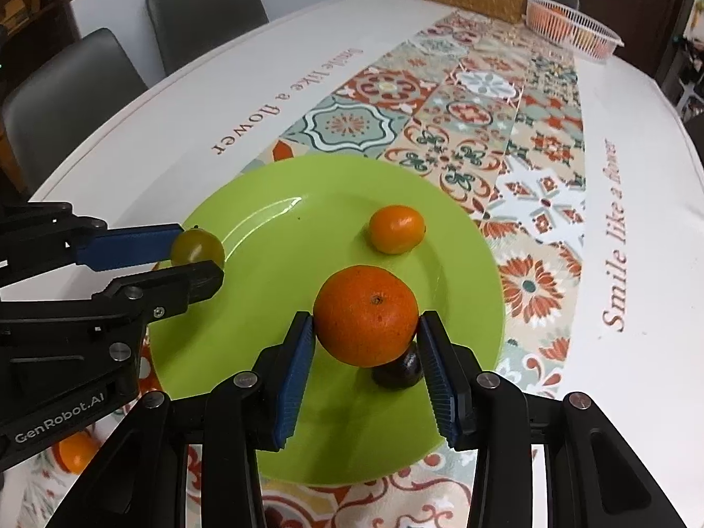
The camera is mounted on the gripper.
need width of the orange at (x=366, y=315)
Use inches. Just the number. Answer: 1.5
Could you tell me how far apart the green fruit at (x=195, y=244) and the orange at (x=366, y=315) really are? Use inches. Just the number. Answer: 3.5
